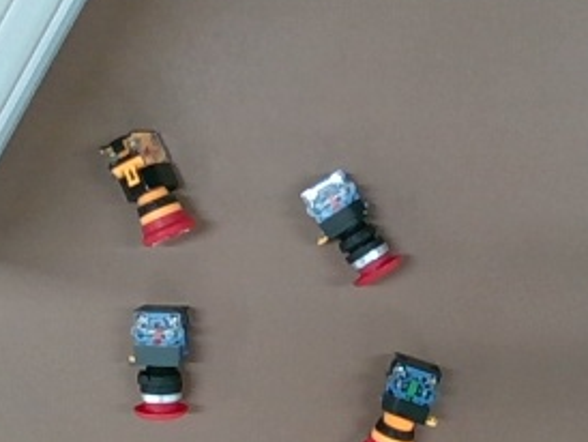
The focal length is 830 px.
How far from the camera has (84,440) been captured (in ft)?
2.05

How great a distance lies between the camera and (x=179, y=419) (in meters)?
0.62

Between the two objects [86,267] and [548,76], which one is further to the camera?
[86,267]

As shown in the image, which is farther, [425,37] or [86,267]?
[86,267]

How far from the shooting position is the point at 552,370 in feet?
1.93

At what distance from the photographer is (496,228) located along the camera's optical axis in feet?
1.91

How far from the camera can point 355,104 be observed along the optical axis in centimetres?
58.2

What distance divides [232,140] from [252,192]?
0.04 meters

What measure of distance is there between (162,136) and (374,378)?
0.758ft

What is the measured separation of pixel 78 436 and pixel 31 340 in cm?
8.0

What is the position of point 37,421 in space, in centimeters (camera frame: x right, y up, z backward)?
(-19.1, -15.0, -62.6)

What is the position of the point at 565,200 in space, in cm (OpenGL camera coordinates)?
(19.1, 1.4, -57.6)

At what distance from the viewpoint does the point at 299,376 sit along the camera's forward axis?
605 mm

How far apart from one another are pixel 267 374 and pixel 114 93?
228 millimetres

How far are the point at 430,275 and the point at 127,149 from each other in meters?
0.23

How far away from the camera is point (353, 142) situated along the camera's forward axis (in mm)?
585

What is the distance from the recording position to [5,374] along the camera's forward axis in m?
0.62

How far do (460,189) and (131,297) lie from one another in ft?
0.81

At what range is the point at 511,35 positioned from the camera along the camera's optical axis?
1.866 ft

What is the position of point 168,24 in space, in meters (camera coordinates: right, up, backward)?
(-0.087, 0.136, -0.589)
